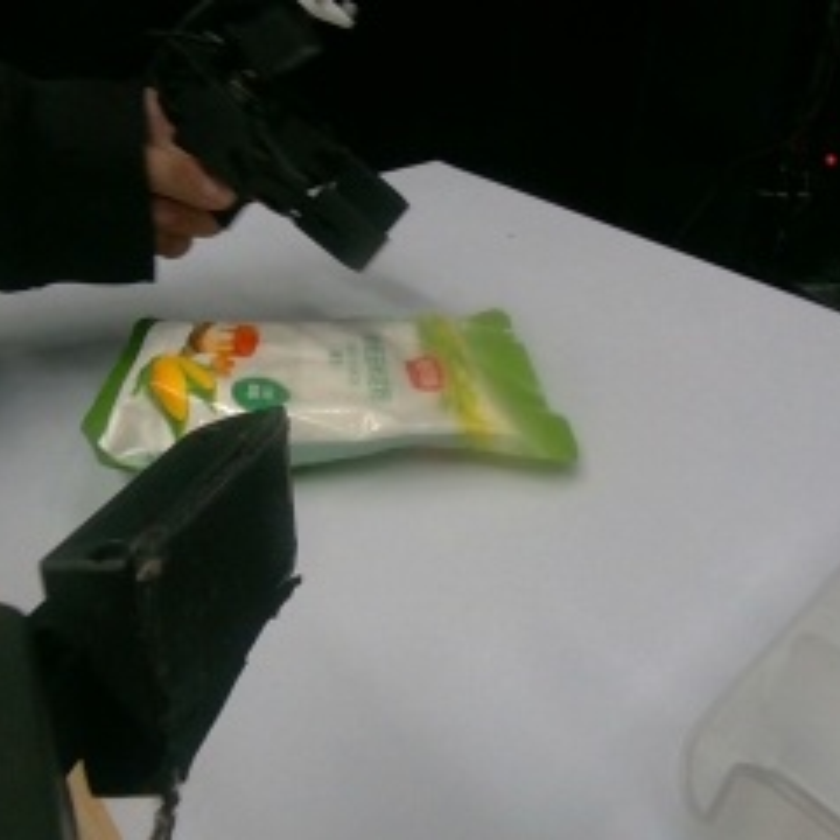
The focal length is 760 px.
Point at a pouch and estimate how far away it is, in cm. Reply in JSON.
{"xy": [323, 397], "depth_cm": 35.1}
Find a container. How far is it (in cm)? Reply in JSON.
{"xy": [817, 698], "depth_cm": 22.1}
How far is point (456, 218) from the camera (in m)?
0.644
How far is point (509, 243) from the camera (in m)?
0.605
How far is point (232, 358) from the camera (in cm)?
36.1
